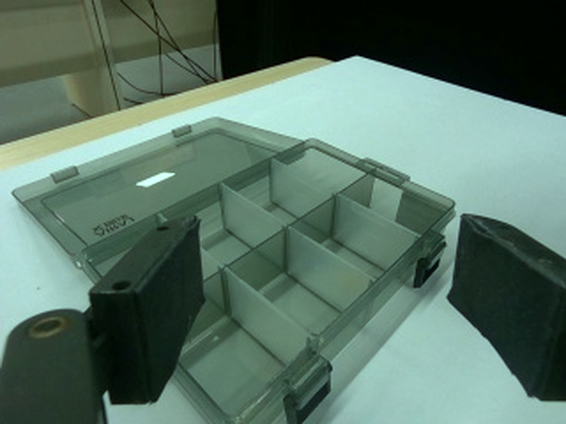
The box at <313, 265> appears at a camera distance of 233 millimetres.
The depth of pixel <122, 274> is 71 millimetres.
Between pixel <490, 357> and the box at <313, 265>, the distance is 113 millimetres.
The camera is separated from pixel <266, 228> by 251 millimetres.
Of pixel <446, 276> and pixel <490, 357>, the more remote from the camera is pixel <446, 276>.
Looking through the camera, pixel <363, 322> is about 213 millimetres away.
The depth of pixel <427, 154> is 398 millimetres.
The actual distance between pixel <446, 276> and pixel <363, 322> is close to 85 millimetres.
